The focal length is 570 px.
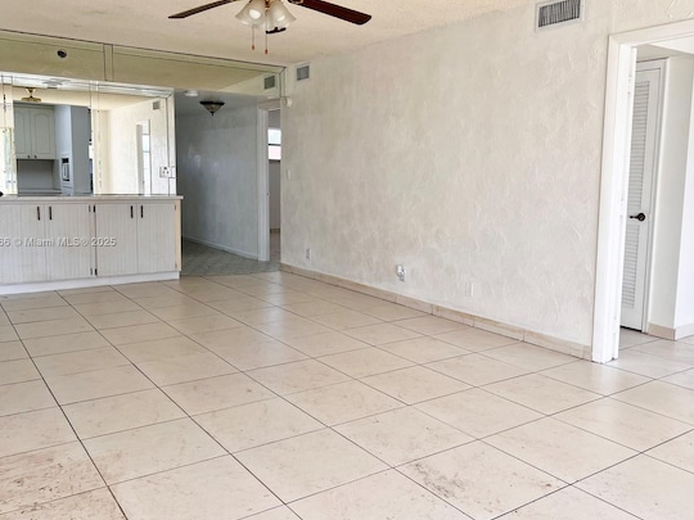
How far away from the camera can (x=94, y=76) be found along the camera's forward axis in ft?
20.4

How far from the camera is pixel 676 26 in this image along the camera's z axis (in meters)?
3.41

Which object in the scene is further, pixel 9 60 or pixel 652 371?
pixel 9 60

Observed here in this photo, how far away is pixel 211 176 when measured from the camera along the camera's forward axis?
9668 mm

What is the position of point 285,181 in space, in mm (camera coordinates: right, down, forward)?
(-803, -1037, 7582)

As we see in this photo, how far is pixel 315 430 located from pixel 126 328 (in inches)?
101

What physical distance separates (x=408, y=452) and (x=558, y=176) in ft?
8.08

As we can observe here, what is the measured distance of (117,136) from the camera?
6.67 metres

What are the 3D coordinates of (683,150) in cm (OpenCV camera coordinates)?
(264, -86, 442)

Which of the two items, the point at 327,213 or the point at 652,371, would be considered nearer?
the point at 652,371

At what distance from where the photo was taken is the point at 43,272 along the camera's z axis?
6.20 metres

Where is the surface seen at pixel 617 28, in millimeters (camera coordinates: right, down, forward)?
(1797, -1536, 3724)

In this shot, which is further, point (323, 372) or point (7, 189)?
point (7, 189)

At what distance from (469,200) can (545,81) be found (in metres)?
1.17

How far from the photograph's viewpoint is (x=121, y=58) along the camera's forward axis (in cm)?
630

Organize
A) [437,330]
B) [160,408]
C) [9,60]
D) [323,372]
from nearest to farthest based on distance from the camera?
1. [160,408]
2. [323,372]
3. [437,330]
4. [9,60]

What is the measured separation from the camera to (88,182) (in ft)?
21.5

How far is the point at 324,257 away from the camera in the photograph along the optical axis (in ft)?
22.8

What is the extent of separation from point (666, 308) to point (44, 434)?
4.48 meters

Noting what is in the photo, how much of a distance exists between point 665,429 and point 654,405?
0.35 meters

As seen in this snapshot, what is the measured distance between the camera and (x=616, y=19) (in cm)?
374

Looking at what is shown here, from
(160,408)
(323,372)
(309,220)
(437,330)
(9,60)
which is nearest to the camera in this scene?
(160,408)

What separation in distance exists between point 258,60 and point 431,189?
3060 mm
